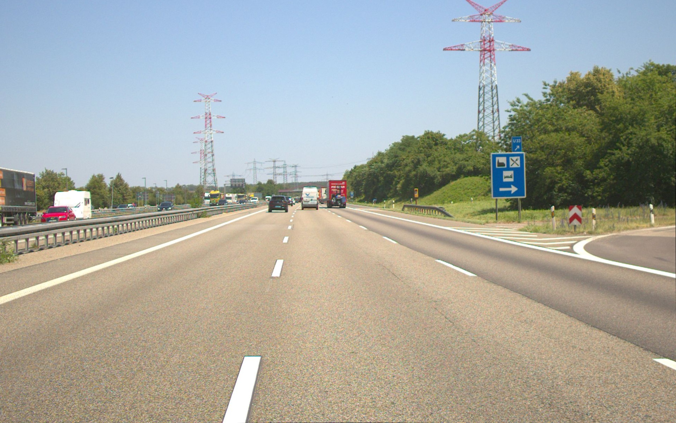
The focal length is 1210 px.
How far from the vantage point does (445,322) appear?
1457cm

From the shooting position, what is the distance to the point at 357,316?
1519cm

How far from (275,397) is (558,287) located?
1153 centimetres

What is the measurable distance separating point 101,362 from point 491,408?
392cm

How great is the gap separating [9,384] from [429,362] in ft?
12.4

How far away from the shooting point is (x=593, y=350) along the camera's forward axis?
12049mm

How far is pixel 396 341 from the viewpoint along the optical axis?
1253cm

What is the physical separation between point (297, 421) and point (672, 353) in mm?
5057

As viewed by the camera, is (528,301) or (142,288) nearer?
(528,301)

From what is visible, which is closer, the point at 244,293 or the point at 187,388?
the point at 187,388

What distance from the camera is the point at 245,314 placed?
15228 mm

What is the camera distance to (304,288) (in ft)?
64.1

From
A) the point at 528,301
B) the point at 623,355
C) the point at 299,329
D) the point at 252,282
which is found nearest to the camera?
the point at 623,355

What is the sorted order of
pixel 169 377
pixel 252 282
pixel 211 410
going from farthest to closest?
pixel 252 282 > pixel 169 377 > pixel 211 410

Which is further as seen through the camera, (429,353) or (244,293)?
(244,293)

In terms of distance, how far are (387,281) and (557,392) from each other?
37.5 ft

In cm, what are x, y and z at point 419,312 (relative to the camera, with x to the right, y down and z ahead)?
(108, 136, 1568)

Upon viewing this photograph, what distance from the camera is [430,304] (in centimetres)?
1687

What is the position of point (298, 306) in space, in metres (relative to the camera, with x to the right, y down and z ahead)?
(-0.51, 1.35, 16.53)

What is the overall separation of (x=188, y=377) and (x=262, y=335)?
308 centimetres

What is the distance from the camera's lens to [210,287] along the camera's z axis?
19488 mm

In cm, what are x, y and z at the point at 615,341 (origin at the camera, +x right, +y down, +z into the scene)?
(297, 141, 1278)

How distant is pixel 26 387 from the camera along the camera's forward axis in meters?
9.32
